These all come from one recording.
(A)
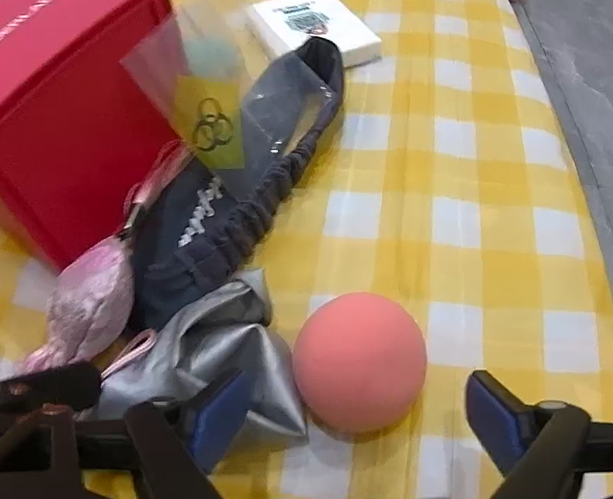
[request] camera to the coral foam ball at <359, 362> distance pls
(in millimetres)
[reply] About 171mm
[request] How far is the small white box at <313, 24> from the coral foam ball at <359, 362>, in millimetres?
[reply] About 262mm
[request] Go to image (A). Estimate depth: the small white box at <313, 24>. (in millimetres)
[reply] About 336mm
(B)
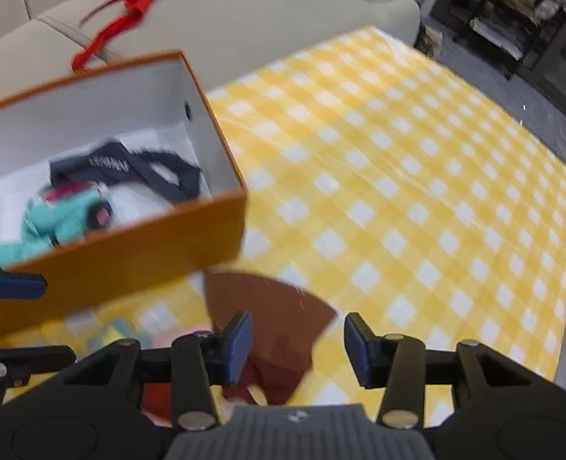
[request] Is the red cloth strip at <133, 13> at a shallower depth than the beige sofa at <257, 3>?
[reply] Yes
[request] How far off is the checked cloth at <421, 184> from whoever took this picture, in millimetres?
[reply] About 458mm
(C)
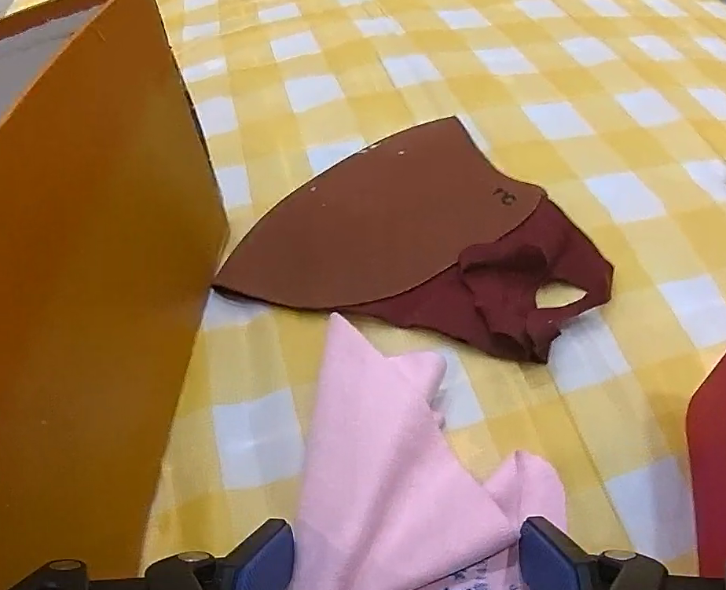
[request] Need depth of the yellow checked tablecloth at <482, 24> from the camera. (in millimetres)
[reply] About 344mm
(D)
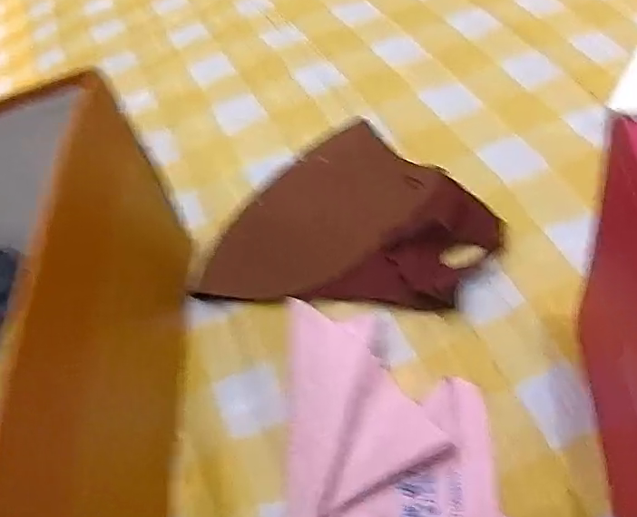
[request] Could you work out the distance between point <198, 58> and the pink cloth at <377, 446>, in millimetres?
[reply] About 321mm
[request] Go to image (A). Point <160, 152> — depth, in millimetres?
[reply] About 260mm
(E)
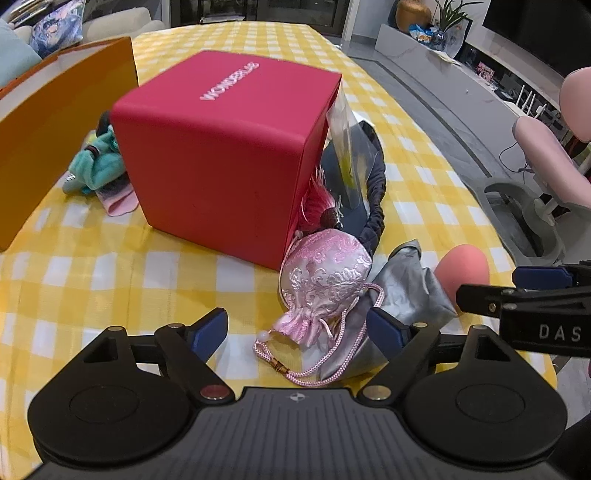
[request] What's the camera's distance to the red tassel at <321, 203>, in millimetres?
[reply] About 211mm
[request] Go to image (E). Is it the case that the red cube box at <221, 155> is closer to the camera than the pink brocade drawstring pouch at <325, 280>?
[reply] Yes
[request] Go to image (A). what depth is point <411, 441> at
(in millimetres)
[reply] About 190mm
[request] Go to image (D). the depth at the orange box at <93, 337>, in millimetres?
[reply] About 221mm
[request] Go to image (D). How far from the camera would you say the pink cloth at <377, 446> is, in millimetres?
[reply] About 250mm
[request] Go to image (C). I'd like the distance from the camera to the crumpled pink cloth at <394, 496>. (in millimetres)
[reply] About 156mm
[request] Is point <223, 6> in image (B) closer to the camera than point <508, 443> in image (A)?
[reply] No
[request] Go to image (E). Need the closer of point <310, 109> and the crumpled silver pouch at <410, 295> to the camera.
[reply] Point <310, 109>
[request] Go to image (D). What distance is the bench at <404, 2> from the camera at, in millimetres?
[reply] About 458mm
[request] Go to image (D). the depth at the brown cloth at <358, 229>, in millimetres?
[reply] About 323mm
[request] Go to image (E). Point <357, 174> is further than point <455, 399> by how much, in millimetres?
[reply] About 213mm
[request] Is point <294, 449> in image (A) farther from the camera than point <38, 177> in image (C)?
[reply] Yes
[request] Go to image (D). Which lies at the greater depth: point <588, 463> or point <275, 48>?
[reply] Point <275, 48>
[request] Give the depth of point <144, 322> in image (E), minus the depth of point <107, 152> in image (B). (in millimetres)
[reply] -182mm
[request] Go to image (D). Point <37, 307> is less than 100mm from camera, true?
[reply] No
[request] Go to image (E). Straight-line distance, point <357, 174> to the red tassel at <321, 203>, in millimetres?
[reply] About 78mm
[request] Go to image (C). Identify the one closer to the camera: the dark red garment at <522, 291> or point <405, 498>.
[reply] Point <405, 498>
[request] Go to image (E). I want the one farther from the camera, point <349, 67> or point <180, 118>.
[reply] Point <349, 67>
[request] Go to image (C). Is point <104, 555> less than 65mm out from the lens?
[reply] No
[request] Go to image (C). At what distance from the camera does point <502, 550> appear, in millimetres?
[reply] About 146mm
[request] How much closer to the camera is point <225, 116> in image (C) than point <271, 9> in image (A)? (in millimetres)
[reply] 56mm
